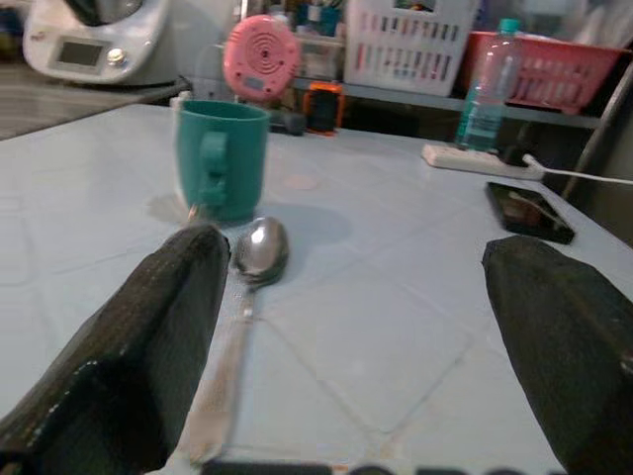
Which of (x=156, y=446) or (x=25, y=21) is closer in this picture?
(x=156, y=446)

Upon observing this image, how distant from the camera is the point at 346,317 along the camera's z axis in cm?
26.0

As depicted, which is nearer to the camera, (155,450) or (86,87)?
(155,450)

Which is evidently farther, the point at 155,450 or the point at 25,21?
the point at 25,21

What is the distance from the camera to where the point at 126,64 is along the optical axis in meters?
0.85

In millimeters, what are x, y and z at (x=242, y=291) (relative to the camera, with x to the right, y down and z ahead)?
(-50, 40, 269)

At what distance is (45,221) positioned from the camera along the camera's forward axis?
0.32 metres

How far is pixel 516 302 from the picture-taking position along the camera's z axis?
85 mm

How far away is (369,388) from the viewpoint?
209 millimetres

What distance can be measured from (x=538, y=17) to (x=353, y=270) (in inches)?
36.77

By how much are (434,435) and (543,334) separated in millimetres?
138

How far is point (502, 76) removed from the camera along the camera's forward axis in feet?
2.29

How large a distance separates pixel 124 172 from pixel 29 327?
0.848ft

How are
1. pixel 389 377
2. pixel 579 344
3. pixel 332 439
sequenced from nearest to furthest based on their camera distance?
pixel 579 344
pixel 332 439
pixel 389 377

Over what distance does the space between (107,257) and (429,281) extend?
24.0 centimetres

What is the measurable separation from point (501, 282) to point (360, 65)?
758 millimetres

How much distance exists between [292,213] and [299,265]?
10.0 cm

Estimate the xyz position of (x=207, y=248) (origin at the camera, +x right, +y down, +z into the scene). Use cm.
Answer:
(-2.3, 0.4, 8.6)

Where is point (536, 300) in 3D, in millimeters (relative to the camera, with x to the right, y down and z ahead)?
(43, 13, 78)

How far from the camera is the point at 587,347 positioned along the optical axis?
63mm

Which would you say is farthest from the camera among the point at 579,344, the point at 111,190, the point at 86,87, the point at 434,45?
the point at 86,87

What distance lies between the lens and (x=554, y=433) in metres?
0.07

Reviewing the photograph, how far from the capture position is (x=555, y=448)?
7.2 centimetres
